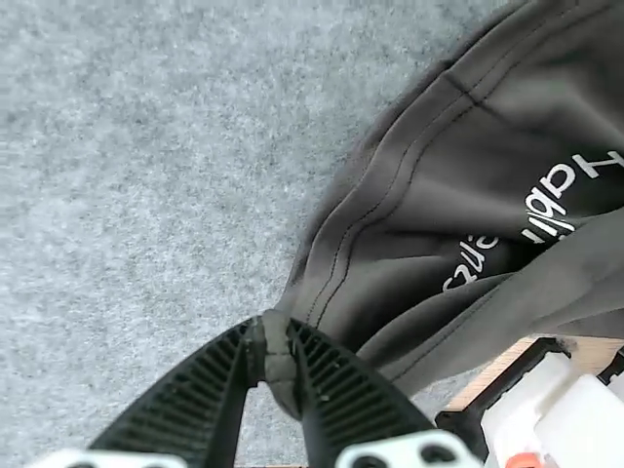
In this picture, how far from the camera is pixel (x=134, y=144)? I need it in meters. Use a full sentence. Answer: From the lens, pixel (x=134, y=144) is about 0.170 m away.
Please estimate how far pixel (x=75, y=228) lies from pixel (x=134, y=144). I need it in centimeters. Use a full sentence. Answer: The distance separating pixel (x=75, y=228) and pixel (x=134, y=144) is roughly 4.5 cm.
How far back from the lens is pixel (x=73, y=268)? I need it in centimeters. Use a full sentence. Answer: The range from the camera to pixel (x=73, y=268) is 19.0 cm.
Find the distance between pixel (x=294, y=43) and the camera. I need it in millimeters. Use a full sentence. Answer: Pixel (x=294, y=43) is at a depth of 160 mm.
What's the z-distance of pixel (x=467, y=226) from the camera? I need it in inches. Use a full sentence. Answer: From the viewpoint of this photo, pixel (x=467, y=226) is 7.1 in away.
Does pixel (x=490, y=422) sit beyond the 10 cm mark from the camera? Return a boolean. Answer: true
